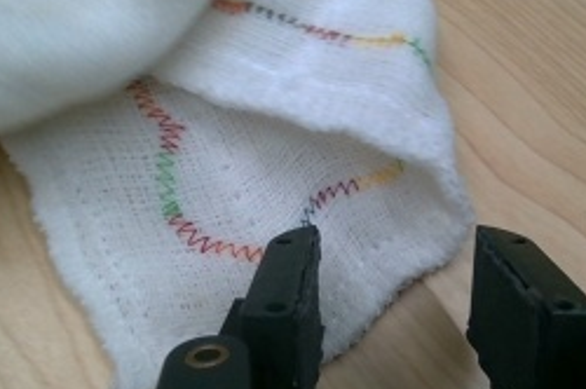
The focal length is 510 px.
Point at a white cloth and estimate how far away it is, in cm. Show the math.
Location: (282, 130)
Endpoints: (54, 259), (437, 93)
Apparent size = sqrt((437 - 54)^2 + (259 - 93)^2) = 417 px
True size ≈ 9.2 cm
Depth = focal length * true size / apparent size = 510 * 9.2 / 417 = 11.3 cm
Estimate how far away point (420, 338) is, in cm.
11.3
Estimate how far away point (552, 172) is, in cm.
13.5
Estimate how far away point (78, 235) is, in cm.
11.3
